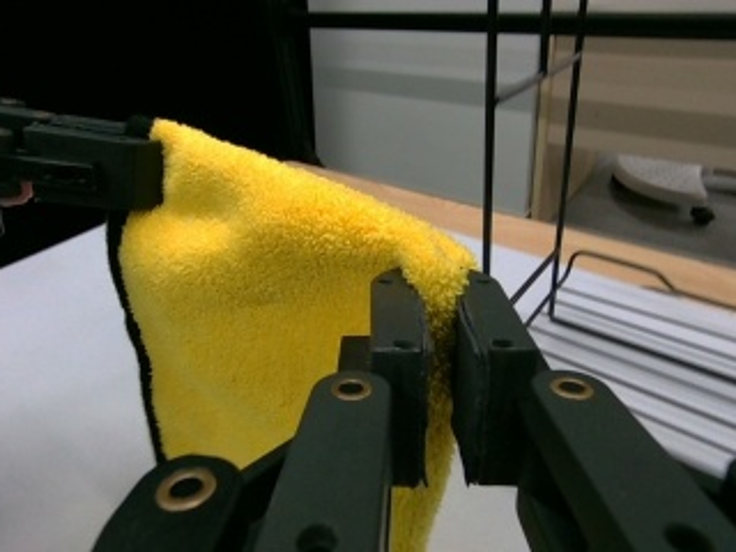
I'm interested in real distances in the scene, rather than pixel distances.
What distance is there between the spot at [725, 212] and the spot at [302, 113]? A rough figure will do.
around 145 cm
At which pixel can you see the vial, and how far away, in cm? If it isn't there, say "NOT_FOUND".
NOT_FOUND
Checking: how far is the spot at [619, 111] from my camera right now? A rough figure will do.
around 130 cm
